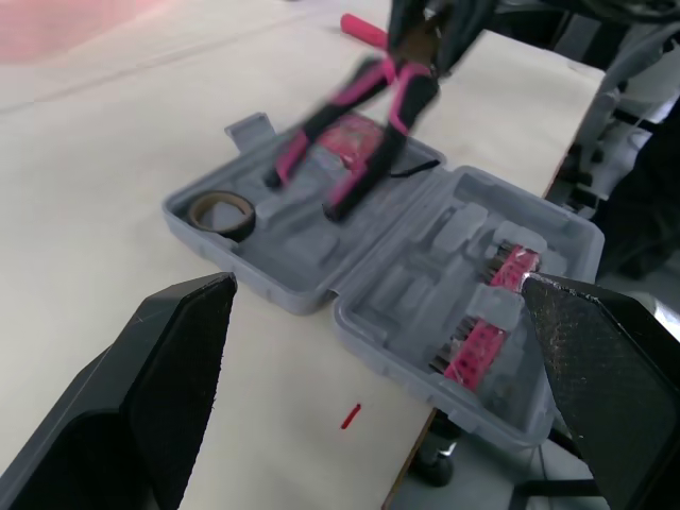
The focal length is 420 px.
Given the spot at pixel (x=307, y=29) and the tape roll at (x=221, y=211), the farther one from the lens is the spot at pixel (x=307, y=29).
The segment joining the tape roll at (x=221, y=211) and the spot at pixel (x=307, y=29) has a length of 38.3 cm.
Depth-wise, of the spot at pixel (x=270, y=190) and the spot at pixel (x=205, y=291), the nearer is the spot at pixel (x=205, y=291).
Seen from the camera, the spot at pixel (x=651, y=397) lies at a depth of 6.1 cm.
